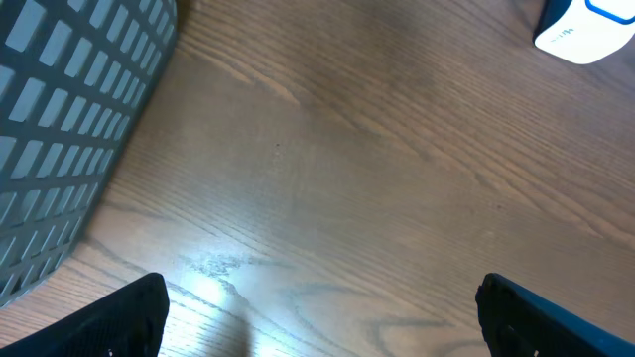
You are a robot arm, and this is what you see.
What distance is the grey slatted basket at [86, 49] from the robot's fingertips? Reply in plain English.
roughly 9.0 inches
